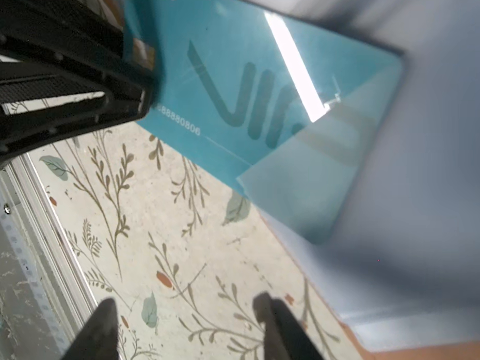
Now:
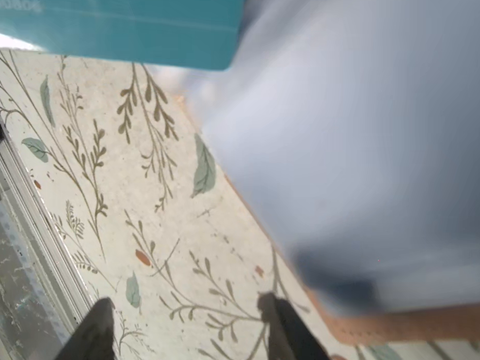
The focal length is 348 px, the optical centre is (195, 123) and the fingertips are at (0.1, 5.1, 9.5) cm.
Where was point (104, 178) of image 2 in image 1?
[129, 200]
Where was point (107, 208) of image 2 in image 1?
[129, 229]
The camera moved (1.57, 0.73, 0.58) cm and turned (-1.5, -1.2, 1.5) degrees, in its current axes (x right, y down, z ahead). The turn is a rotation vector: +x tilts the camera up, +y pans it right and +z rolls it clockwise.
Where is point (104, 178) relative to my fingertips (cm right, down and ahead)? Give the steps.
Match in image 1: (129, 200)
Lens distortion: small
Without the rotation = (129, 200) rotated by (1.5, 1.2, -1.5) degrees = (139, 192)
Parallax in x = 139 − 104 = 35 px
Pixels from centre = 139 − 195 = -56 px
Depth = (focal length × move right − pixels from centre × move ahead) ÷ parallax = (348 × 1.57 − (-56) × 0.58) ÷ 35 = (546.36 − (-32.48)) ÷ 35 = 578.84 ÷ 35 = 16.5 cm
Right of the camera ≈ -4.3 cm
Down from the camera ≈ 2.4 cm
From the fingertips = (right, down, depth) − fingertips = (-4.3, 2.4, 16.5) − (0.1, 5.1, 9.5) = (-4.4, -2.7, 7.0) cm
Would the fingertips close on that exact spot? no
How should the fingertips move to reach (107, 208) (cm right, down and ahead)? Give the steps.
Match in image 1: (129, 229)
Lens distortion: small
Without the rotation = (129, 229) rotated by (1.5, 1.2, -1.5) degrees = (140, 220)
Parallax in x = 140 − 107 = 33 px
Pixels from centre = 140 − 195 = -55 px
Depth = (focal length × move right − pixels from centre × move ahead) ÷ parallax = (348 × 1.57 − (-55) × 0.58) ÷ 33 = (546.36 − (-31.9)) ÷ 33 = 578.26 ÷ 33 = 17.5 cm
Right of the camera ≈ -4.4 cm
Down from the camera ≈ 4.0 cm
From the fingertips = (right, down, depth) − fingertips = (-4.4, 4.0, 17.5) − (0.1, 5.1, 9.5) = (-4.5, -1.1, 8.0) cm
Would the fingertips close on that exact spot? no
